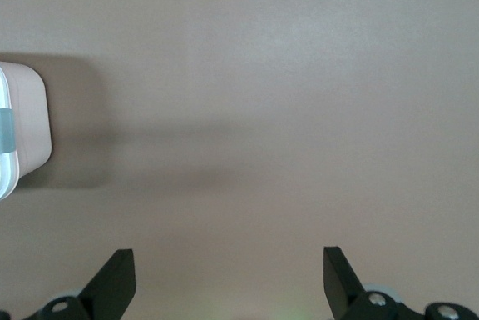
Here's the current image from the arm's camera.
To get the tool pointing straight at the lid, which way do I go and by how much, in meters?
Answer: left: 0.314 metres, then up: 0.008 metres
